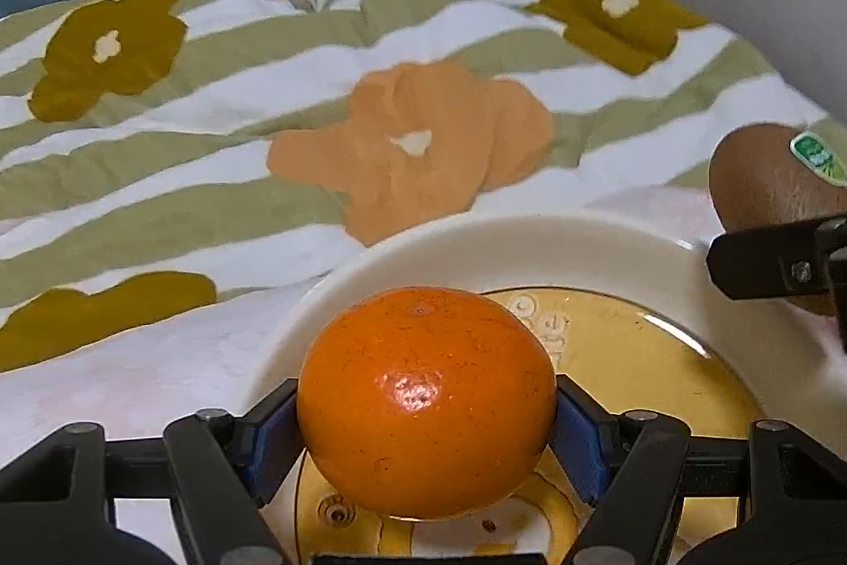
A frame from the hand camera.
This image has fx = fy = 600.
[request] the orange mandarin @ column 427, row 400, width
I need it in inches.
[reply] About 2.3 inches.
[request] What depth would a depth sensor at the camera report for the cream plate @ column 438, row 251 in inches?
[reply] About 8.5 inches.
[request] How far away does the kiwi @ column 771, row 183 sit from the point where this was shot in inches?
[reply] About 5.6 inches.
